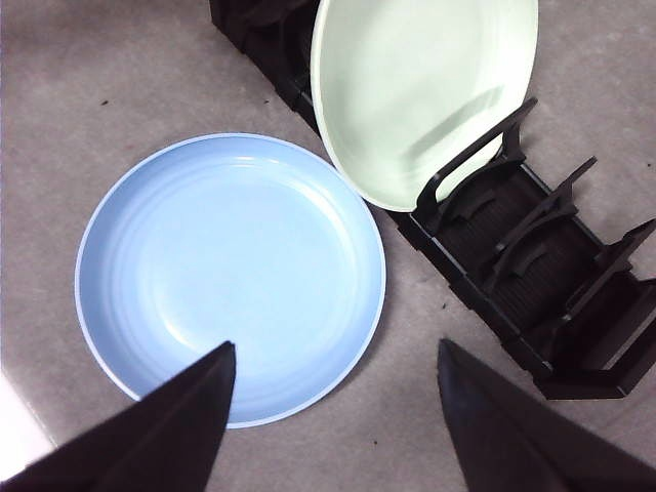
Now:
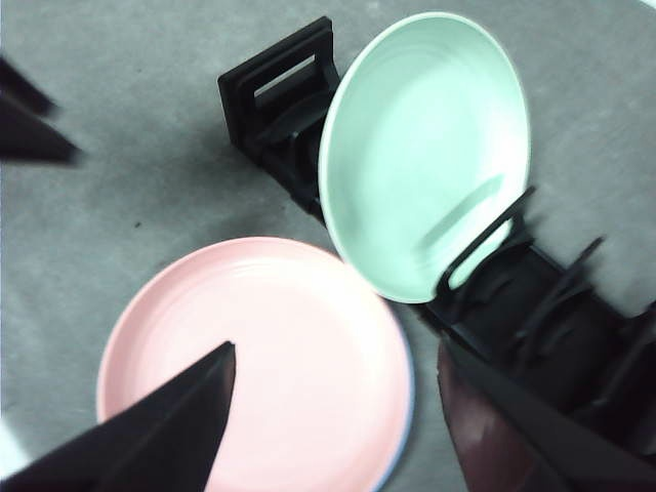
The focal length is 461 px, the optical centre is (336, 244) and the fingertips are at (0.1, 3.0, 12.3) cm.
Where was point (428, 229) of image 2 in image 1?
[419, 137]
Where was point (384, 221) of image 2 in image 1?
[375, 123]
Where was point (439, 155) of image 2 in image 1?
[439, 57]
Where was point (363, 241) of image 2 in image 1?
[351, 143]
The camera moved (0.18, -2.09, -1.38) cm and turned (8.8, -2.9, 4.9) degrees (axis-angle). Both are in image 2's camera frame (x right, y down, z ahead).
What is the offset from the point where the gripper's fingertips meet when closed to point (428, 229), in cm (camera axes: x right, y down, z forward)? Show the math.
In image 1: (419, 137)
Lens distortion: small
Without the rotation = (419, 137) rotated by (-8.8, 2.9, -4.9) degrees = (435, 201)
Disparity in y = 201 − 229 = -28 px
Pixels from centre = 201 − 244 = -43 px
Depth = (focal length × move down − pixels from centre × move ahead) / disparity = (461 × (-2.09) − (-43) × (-1.38)) / (-28) = (-963.49 − 59.34) / (-28) = -1022.83 / (-28) = 36.5 cm
Right of the camera = (x − centre x) × depth / focal length = (428 − 336) × 36.5 / 461 = 7.3 cm
Down from the camera = (y − centre y) × depth / focal length = (229 − 244) × 36.5 / 461 = -1.2 cm
Offset = (right, down, depth) − fingertips = (7.3, -1.2, 36.5) − (0.1, 3.0, 12.3) = (7.2, -4.2, 24.2) cm
Would the fingertips close on that exact spot? no
